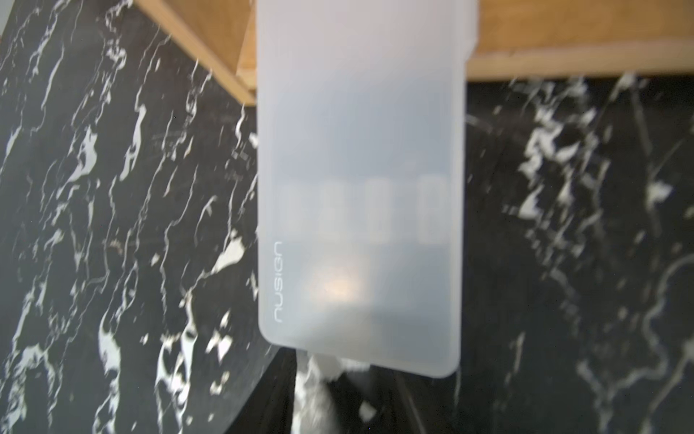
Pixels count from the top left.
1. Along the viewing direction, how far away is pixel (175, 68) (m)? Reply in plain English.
The depth of pixel (175, 68) is 0.184 m.
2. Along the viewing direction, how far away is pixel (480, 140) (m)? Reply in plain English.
The depth of pixel (480, 140) is 0.110 m.
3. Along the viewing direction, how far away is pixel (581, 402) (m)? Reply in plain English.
The depth of pixel (581, 402) is 0.085 m.
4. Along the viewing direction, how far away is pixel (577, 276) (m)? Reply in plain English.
The depth of pixel (577, 276) is 0.091 m.
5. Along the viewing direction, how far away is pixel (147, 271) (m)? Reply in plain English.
The depth of pixel (147, 271) is 0.157 m.
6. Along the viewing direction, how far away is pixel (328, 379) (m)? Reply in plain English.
The depth of pixel (328, 379) is 0.110 m.
